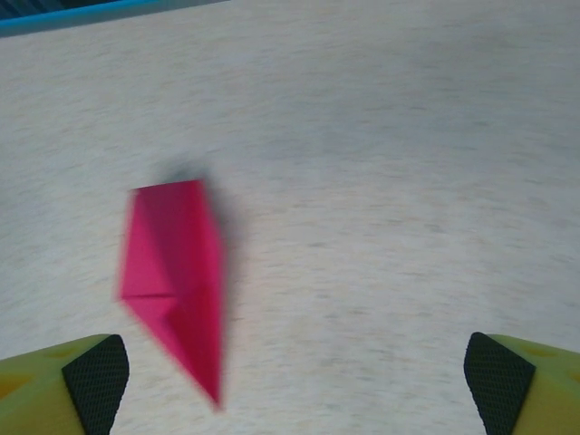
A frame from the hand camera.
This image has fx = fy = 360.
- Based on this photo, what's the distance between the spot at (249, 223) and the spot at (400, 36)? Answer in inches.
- The distance is about 9.4 inches.
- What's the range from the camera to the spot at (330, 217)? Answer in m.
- Roughly 0.314 metres.
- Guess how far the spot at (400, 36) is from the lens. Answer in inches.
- Estimated at 13.9 inches.
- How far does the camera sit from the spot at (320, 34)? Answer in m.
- Roughly 0.367 metres from the viewpoint.
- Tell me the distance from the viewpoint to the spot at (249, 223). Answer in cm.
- It's roughly 32.3 centimetres from the lens.
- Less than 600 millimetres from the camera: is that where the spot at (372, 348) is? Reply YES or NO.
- YES
